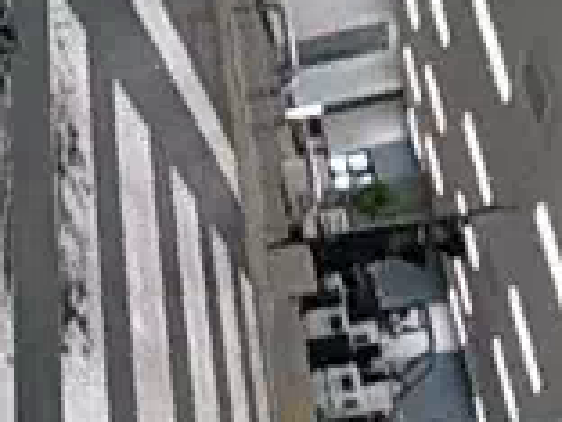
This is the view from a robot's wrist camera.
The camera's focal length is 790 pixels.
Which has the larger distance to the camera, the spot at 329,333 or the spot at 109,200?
spot at 329,333
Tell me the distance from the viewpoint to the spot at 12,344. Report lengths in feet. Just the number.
7.6
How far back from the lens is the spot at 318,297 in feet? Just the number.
31.6
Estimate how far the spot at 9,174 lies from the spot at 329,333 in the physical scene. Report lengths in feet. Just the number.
23.8
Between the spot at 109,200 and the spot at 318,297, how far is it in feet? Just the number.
20.9
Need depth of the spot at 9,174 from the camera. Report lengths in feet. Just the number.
8.3
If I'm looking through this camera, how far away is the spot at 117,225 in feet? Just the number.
11.6
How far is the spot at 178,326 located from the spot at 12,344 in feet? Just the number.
6.2
